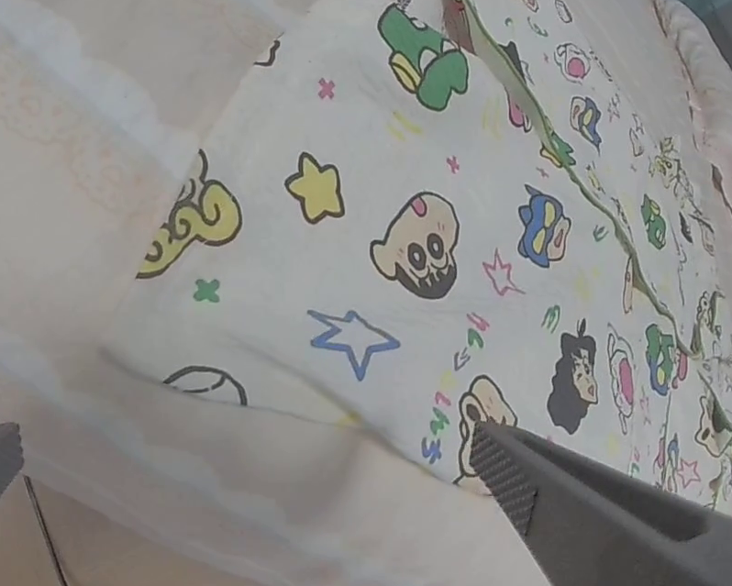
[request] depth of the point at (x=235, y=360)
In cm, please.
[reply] About 12.6 centimetres.
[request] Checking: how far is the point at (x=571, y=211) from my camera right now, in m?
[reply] It's about 0.272 metres away.
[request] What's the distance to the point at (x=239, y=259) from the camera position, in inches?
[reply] Roughly 5.0 inches.
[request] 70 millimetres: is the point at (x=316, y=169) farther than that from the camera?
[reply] yes
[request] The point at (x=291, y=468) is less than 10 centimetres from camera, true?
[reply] no
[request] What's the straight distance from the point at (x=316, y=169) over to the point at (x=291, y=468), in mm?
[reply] Straight line: 93 millimetres.
